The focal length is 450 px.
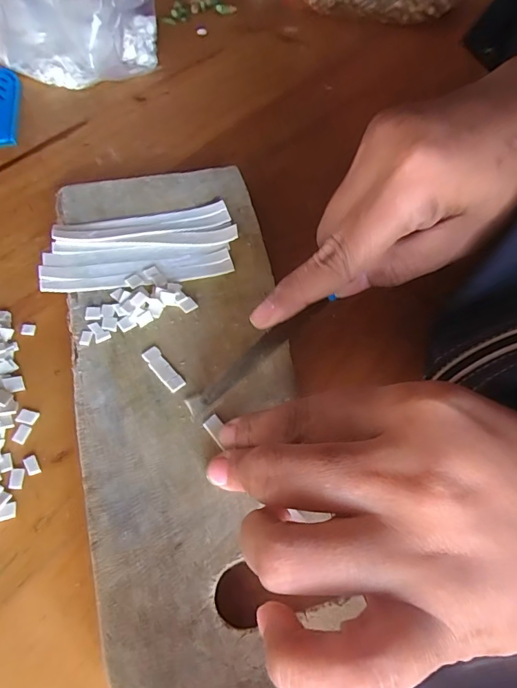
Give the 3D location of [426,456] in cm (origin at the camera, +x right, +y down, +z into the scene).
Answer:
(4.4, 3.0, 11.7)

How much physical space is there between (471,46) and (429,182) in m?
0.257

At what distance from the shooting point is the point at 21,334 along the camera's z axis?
22.5 centimetres

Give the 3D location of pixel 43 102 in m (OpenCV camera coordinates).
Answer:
(-0.157, -0.175, 0.346)

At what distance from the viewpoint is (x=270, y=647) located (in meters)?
0.103

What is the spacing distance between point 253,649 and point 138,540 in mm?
54

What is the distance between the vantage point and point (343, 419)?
138 mm

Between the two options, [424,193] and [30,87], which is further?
[30,87]

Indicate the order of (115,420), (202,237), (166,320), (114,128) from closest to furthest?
1. (115,420)
2. (166,320)
3. (202,237)
4. (114,128)

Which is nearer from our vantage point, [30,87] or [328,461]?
[328,461]

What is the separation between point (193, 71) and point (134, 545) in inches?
13.97

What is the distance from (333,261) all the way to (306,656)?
0.140 m

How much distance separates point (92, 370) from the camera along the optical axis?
0.199m

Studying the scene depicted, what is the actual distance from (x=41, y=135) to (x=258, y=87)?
163 mm

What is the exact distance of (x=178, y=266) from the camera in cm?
23.6

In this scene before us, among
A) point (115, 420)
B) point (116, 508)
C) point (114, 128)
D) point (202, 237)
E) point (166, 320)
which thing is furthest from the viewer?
point (114, 128)

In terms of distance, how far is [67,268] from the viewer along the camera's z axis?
0.227 meters

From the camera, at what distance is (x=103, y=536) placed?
0.160 meters

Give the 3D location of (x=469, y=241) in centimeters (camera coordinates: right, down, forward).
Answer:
(8.7, -4.2, 19.1)

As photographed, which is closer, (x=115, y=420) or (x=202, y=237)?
(x=115, y=420)

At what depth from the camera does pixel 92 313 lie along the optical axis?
21.7 centimetres

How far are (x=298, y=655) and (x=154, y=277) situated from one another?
178 mm

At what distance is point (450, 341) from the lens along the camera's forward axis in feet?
0.609
